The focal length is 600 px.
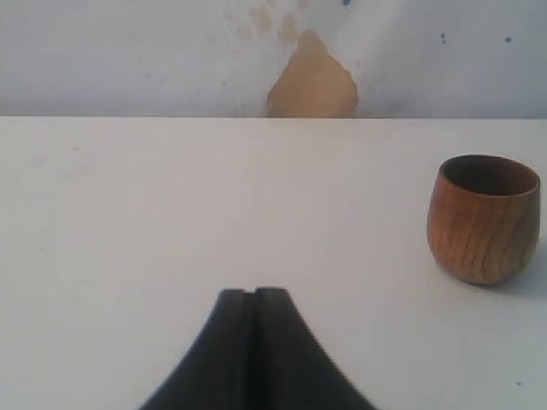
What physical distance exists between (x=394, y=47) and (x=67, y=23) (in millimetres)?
347

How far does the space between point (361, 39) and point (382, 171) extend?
6.66 inches

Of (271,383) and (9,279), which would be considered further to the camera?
(9,279)

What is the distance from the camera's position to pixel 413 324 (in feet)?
1.183

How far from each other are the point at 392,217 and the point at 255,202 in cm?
10.7

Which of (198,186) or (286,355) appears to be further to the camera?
(198,186)

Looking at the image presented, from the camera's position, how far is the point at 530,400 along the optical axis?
31.4cm

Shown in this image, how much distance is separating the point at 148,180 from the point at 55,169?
0.302 ft

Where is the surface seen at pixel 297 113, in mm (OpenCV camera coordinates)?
(28, -103, 672)

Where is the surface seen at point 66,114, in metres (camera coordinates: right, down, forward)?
(-0.240, -0.105, 0.685)

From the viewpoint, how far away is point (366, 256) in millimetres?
420

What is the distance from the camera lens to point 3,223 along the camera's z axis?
45.8 centimetres

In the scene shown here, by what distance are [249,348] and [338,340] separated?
0.860ft

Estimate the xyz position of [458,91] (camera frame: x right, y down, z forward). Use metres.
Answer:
(0.198, -0.123, 0.653)

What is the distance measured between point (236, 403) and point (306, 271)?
1.068 ft

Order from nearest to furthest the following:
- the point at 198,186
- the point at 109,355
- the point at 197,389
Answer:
1. the point at 197,389
2. the point at 109,355
3. the point at 198,186

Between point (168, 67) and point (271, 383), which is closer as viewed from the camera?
point (271, 383)

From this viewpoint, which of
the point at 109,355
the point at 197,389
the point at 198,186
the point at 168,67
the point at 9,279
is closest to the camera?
the point at 197,389

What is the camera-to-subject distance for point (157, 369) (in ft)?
1.080

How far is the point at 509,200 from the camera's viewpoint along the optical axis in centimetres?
34.6

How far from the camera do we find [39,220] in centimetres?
46.2

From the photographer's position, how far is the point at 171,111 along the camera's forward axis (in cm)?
67.8

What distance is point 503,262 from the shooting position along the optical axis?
37.0 centimetres
